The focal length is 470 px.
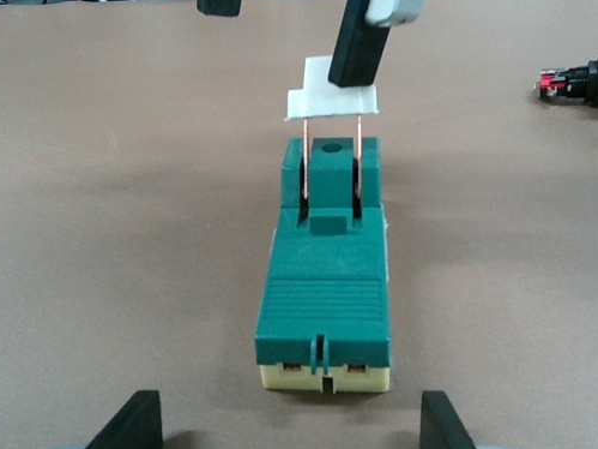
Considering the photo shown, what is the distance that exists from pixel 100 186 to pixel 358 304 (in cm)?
19.6

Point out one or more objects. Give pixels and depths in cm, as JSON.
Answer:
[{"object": "load switch", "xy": [324, 277], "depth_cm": 16.6}]

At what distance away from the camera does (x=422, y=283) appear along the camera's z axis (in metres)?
0.202

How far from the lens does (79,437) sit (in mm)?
154

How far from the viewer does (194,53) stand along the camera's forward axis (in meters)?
0.481

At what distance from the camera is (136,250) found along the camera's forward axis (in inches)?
9.16

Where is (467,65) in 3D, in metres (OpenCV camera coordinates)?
(0.152, -0.143, 0.416)

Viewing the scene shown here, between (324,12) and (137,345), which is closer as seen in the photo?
(137,345)

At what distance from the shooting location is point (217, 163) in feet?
0.977

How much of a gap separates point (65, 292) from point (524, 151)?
0.890 ft

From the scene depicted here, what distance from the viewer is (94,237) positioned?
24.3cm

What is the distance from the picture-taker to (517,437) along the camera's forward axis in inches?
5.64

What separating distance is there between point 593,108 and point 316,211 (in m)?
0.267

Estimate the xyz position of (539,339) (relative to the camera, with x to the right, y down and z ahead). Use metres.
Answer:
(0.094, 0.044, 0.174)

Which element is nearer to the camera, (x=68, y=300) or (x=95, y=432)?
(x=95, y=432)

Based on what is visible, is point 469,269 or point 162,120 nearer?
point 469,269

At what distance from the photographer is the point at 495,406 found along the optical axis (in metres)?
0.152

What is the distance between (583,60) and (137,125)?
389mm
